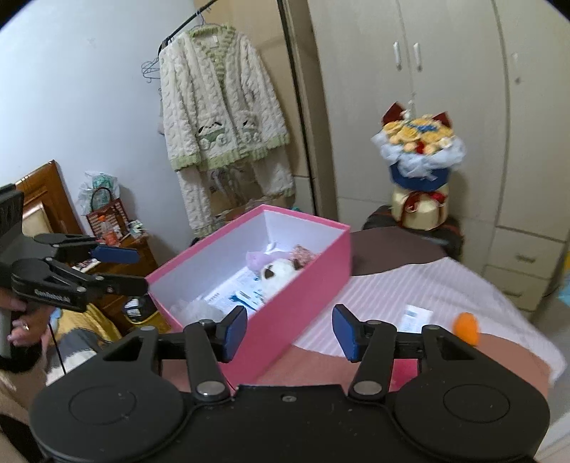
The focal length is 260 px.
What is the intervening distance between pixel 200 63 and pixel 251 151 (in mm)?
464

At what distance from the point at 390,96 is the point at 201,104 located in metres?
0.72

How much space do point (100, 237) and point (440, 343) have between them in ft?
4.85

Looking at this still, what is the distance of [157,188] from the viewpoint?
57.95 inches

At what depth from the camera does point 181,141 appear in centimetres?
90.5

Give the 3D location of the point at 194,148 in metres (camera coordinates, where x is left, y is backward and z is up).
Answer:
(0.364, -0.931, 0.401)

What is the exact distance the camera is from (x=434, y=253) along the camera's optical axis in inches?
20.18

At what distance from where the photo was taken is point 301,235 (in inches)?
19.81

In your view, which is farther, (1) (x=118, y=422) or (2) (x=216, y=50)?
(2) (x=216, y=50)

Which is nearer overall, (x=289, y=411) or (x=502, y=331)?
(x=289, y=411)

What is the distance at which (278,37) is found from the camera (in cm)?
93.7

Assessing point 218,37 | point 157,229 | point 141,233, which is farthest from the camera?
point 157,229

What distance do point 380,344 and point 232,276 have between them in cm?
46.9

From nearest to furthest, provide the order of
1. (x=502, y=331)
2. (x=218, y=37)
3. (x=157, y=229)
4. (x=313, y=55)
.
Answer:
1. (x=502, y=331)
2. (x=218, y=37)
3. (x=313, y=55)
4. (x=157, y=229)

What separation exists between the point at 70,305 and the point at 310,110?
1236 millimetres

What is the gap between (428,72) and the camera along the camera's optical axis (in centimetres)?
64.6

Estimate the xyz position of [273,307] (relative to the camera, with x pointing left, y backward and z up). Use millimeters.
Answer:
(18, -317, -66)

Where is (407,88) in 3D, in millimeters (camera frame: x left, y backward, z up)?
(-410, -727, 567)

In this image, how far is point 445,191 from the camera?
0.72 m

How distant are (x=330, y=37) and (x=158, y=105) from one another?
1083 millimetres

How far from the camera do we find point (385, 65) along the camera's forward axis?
0.72 m

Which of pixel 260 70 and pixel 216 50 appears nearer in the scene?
pixel 216 50

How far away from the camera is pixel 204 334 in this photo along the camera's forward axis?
0.09 meters
